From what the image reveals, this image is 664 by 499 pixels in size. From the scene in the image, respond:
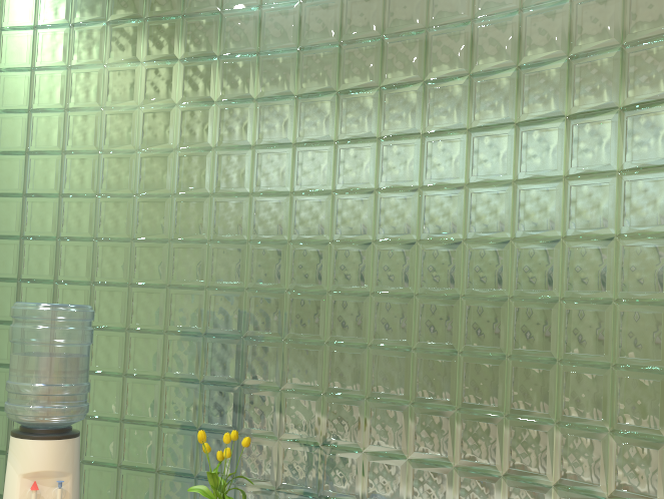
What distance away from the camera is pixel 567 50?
9.66ft

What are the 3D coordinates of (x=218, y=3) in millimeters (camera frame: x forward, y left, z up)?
(3869, 491, 1066)

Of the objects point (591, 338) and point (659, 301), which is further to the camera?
point (591, 338)

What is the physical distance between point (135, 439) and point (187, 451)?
27 cm

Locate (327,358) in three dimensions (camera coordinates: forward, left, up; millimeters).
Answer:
(3474, 16, -426)

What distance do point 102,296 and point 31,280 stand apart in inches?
15.3

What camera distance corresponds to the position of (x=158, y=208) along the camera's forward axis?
12.8ft

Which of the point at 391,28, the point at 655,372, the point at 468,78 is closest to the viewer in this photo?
the point at 655,372

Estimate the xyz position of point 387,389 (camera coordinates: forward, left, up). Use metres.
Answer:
(3.32, -0.21, -0.52)

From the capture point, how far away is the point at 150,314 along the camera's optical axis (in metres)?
3.88

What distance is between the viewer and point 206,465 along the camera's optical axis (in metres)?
3.71

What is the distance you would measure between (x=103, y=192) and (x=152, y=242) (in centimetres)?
35

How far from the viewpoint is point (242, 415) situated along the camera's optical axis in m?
3.65

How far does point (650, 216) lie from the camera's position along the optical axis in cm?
267

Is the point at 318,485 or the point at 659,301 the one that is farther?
the point at 318,485

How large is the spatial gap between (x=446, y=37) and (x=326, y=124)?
592mm

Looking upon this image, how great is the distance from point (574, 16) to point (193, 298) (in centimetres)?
191

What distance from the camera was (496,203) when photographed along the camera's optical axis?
10.2ft

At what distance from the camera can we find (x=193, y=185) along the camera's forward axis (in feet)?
12.6

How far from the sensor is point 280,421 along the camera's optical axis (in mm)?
3561

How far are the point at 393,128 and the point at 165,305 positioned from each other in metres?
1.27

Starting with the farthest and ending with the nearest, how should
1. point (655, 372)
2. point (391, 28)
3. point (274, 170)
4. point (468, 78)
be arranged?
1. point (274, 170)
2. point (391, 28)
3. point (468, 78)
4. point (655, 372)

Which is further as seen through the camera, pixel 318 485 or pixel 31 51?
pixel 31 51
